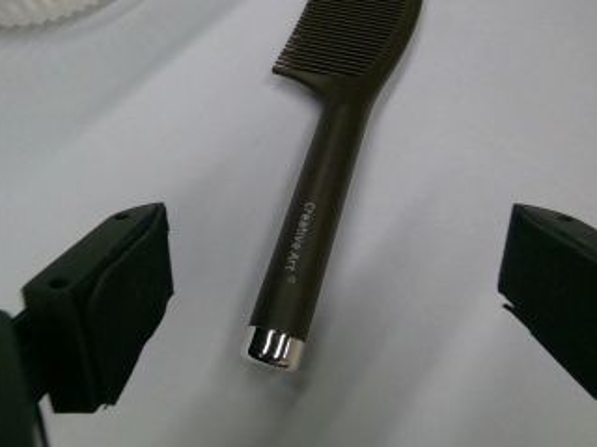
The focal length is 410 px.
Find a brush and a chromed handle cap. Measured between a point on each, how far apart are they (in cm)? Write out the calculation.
Brush: pixel (342, 53), depth ~ 17.6 cm
Chromed handle cap: pixel (271, 349), depth ~ 11.9 cm
Difference in the image plane ~ 11.4 cm
Depth difference = 17.6 - 11.9 = 5.7 cm
Distance = sqrt(difference in the image plane**2 + depth difference**2) = sqrt(11.4**2 + 5.7**2) = 12.7 cm
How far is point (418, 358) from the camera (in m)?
0.140
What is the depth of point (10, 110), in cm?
16.6
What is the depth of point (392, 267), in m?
0.151
